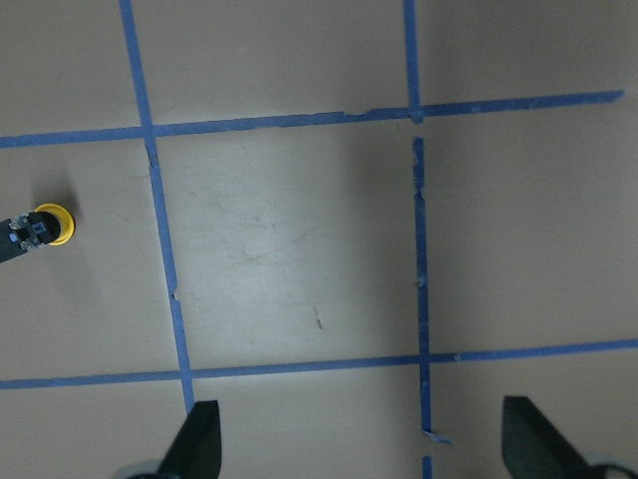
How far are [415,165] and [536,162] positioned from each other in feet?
0.366

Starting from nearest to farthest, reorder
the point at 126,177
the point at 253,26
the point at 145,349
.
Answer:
the point at 253,26 < the point at 126,177 < the point at 145,349

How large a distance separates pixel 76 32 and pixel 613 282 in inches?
21.46

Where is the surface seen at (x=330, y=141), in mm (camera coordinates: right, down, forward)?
(8, -91, 418)

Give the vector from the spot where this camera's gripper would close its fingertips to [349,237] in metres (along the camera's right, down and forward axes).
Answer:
(0.014, -0.062, 0.278)

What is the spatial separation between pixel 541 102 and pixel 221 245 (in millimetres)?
319

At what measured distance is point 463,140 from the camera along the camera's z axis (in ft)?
1.373

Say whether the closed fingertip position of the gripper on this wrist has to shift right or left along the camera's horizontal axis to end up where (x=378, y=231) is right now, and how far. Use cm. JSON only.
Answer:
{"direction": "right", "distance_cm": 4.1}

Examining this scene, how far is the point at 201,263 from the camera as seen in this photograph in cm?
44.3

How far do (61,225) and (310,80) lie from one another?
0.853ft

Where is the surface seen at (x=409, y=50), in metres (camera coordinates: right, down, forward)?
(0.076, -0.166, 0.401)

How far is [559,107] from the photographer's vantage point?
0.413 meters

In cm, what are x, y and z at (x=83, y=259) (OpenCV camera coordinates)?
(-22.8, 1.8, 44.2)

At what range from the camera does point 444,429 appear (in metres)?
0.486

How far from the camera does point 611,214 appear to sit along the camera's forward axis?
43.5cm

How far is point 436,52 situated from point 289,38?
0.127 meters

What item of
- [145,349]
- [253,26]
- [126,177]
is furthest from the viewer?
[145,349]

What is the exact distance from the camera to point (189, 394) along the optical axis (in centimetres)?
47.5

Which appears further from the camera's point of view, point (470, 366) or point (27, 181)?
point (470, 366)

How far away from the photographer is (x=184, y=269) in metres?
0.444

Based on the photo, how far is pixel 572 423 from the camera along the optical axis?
486mm

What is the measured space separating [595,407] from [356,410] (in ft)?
0.821

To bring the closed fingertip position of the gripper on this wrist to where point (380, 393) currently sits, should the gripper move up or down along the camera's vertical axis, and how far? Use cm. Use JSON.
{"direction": "down", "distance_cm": 9.9}

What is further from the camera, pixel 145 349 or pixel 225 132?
pixel 145 349

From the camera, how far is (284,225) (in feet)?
1.427

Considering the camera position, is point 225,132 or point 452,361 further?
point 452,361

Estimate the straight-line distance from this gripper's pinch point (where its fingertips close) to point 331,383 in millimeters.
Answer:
325
